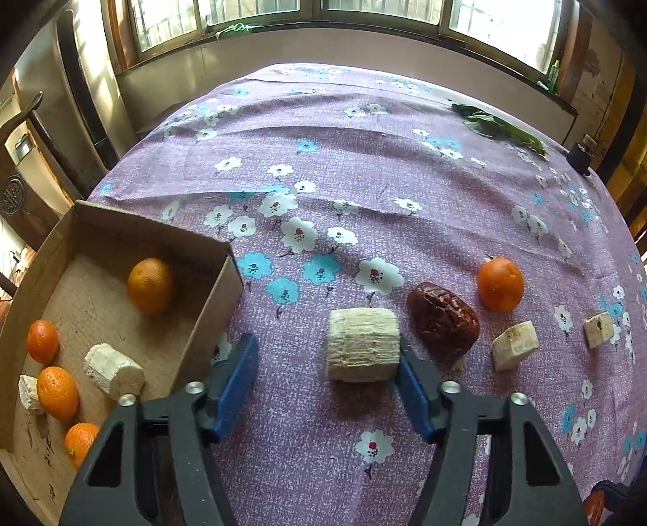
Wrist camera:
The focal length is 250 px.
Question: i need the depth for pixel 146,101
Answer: 105.2 cm, roughly.

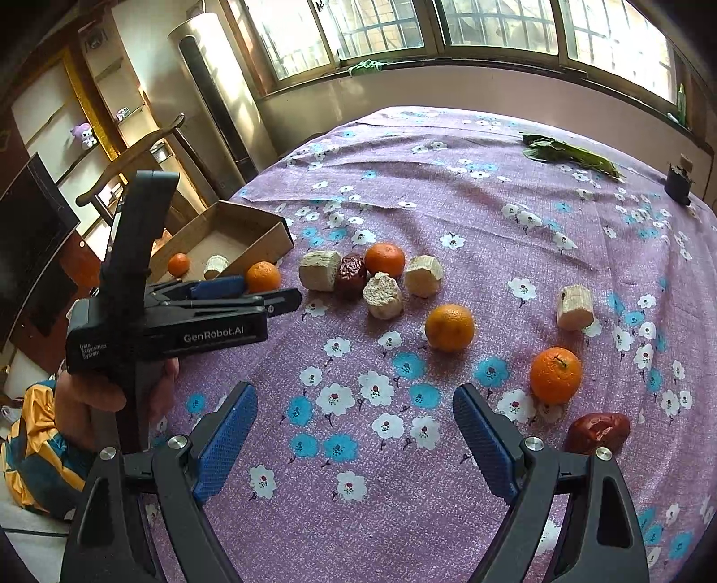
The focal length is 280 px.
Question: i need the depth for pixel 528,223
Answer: 22.7 cm, roughly.

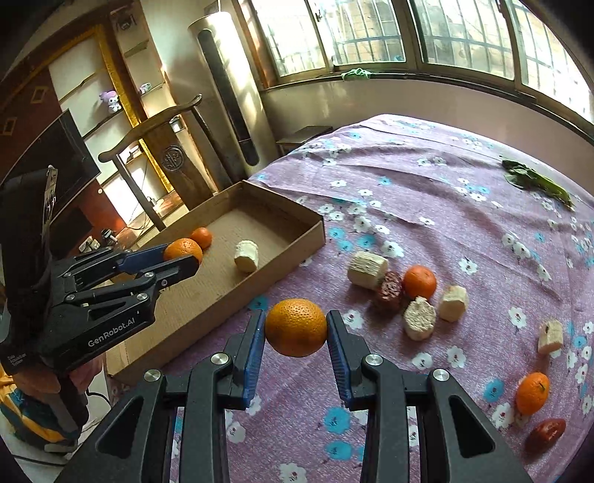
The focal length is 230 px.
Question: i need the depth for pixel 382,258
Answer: 20.2 cm, roughly.

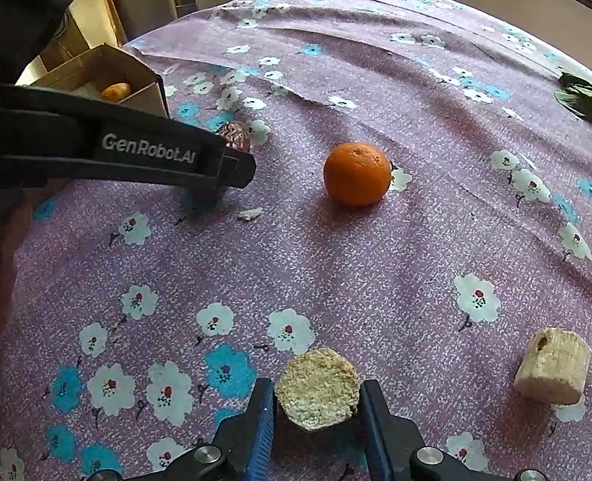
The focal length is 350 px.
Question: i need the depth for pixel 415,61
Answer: 26.3 cm, roughly.

